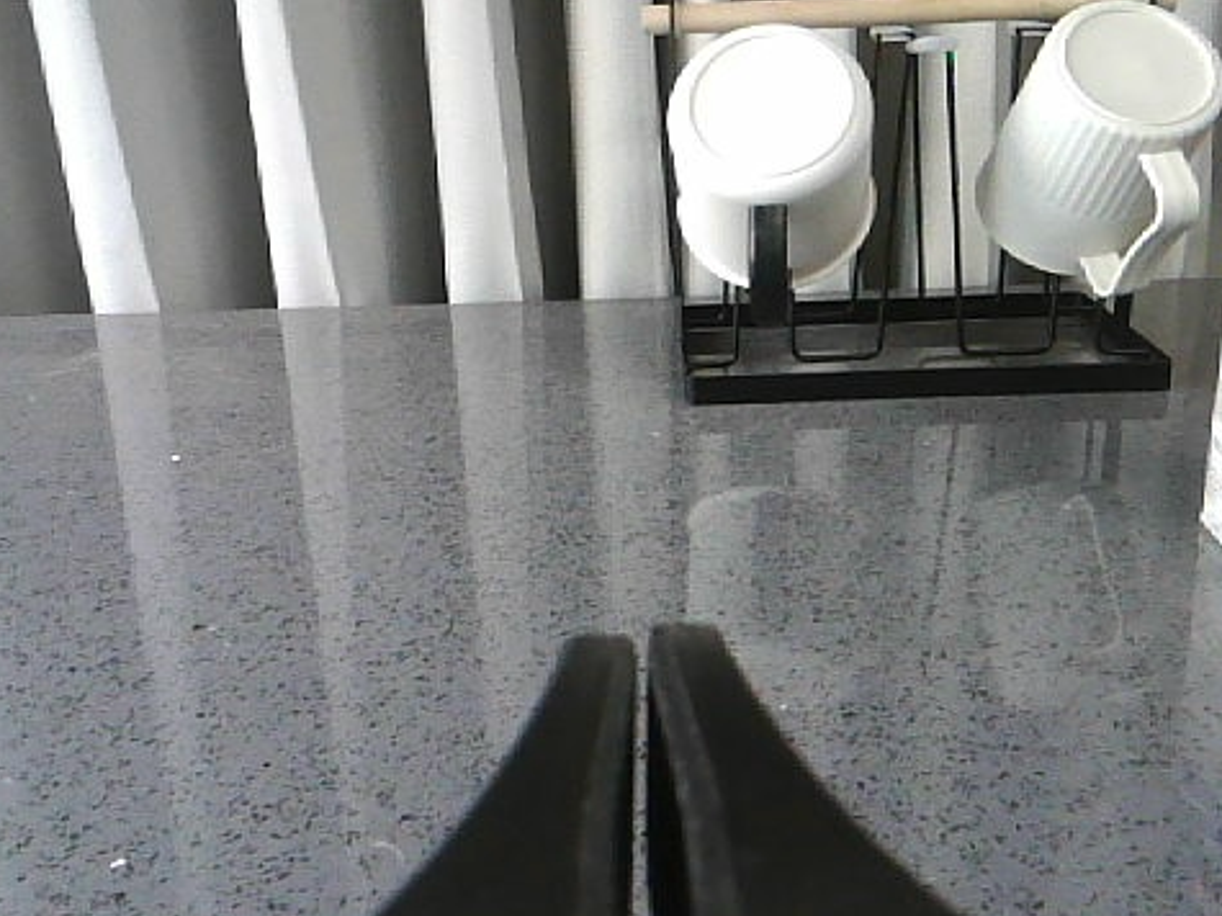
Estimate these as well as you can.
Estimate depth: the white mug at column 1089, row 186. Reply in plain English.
The range from the camera to the white mug at column 1089, row 186 is 53.4 cm.
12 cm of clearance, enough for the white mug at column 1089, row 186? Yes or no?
yes
